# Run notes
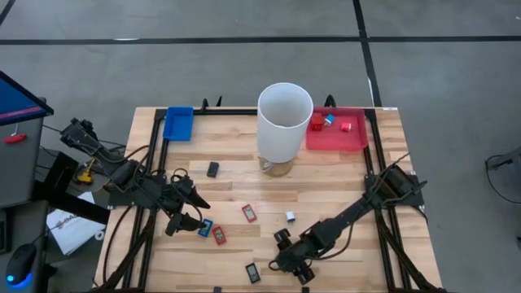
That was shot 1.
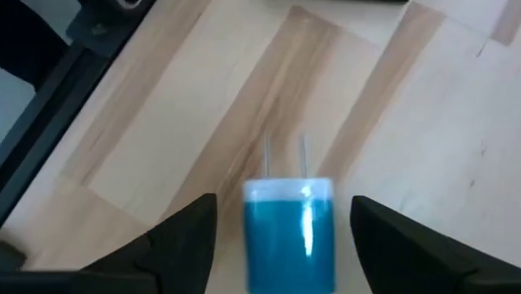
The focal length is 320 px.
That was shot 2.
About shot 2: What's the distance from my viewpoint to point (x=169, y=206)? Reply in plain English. As far as I can tell, point (x=169, y=206) is 12.6 centimetres from the camera.
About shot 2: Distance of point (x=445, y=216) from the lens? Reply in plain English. As far as I can tell, point (x=445, y=216) is 12.3 centimetres from the camera.
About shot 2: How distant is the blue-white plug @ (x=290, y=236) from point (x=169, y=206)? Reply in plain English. The segment joining point (x=169, y=206) and the blue-white plug @ (x=290, y=236) has a length of 5.5 centimetres.
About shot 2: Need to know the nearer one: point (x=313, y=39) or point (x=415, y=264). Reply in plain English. In the comparison between point (x=313, y=39) and point (x=415, y=264), the closer to the camera is point (x=415, y=264).
